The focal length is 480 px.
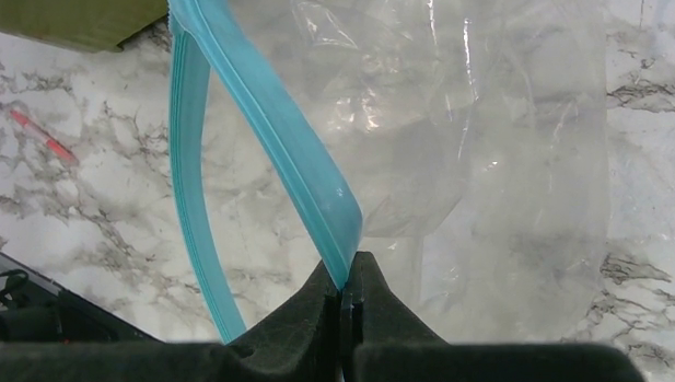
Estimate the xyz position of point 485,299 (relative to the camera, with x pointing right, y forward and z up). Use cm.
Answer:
(10.9, 33.9, -7.9)

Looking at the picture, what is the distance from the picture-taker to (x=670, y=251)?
11.21 inches

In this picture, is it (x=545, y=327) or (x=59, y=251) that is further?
(x=59, y=251)

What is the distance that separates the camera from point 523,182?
1.078ft

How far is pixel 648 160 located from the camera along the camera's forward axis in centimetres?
29.3

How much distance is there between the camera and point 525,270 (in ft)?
1.071

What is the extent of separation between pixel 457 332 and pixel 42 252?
0.509m

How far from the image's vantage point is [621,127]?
0.301m

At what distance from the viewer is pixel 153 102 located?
20.08 inches

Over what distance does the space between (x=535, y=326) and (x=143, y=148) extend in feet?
1.368

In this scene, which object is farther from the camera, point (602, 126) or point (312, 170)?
point (602, 126)

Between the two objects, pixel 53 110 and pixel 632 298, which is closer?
pixel 632 298

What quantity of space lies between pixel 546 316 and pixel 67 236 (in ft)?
1.719

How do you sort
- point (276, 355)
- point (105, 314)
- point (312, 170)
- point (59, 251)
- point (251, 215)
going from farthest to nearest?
point (59, 251), point (105, 314), point (251, 215), point (312, 170), point (276, 355)

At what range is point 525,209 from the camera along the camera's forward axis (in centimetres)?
32.8

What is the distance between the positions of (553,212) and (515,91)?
0.294 feet

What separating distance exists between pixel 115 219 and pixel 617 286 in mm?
486

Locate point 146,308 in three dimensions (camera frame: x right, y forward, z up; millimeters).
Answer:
(-198, 504, -122)

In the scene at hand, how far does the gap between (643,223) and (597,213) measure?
0.028m

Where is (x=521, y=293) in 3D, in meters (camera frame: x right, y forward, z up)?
(0.131, 0.327, -0.073)

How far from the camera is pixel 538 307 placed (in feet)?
1.053

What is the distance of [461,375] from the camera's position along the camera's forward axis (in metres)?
0.032

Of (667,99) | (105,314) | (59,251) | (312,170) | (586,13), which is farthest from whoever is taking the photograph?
(59,251)
